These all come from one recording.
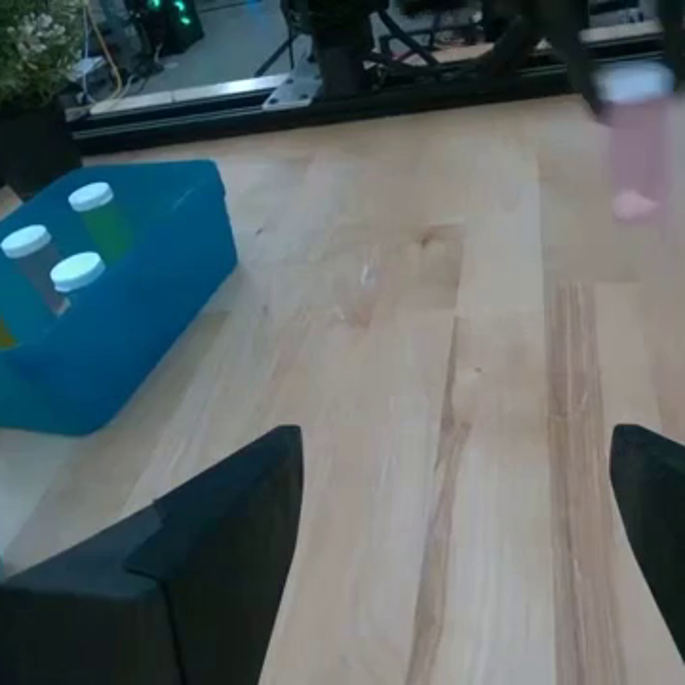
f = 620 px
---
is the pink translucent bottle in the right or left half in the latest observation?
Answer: right
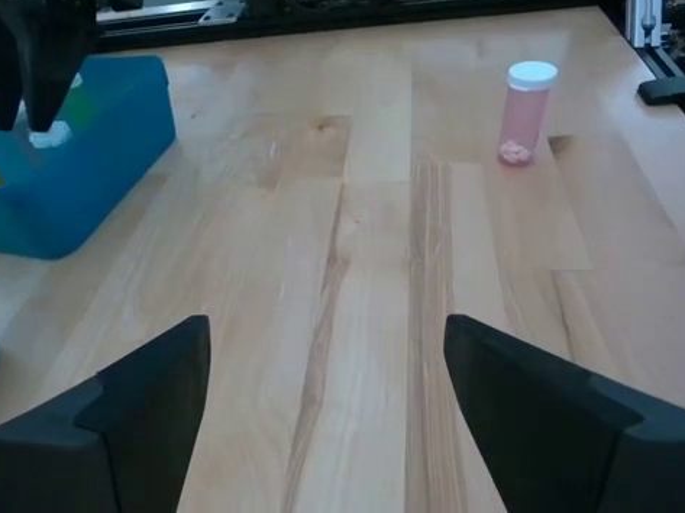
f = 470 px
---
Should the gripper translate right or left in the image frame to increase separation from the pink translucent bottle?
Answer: left
